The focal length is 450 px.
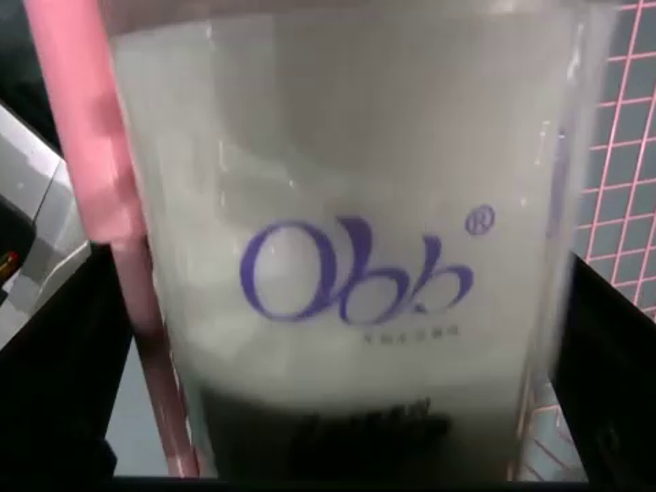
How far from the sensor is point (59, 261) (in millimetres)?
535

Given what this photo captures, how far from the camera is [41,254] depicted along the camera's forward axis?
527 millimetres

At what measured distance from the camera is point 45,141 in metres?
0.476

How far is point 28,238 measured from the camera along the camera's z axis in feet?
1.695

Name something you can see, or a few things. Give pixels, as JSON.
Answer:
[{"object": "white pack", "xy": [347, 163]}, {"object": "pink cart bar", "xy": [137, 290]}]

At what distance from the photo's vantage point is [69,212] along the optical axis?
1.671 ft

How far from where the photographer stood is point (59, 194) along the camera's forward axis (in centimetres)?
49.8

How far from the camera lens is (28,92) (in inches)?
23.64

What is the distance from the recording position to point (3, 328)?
56.3 cm
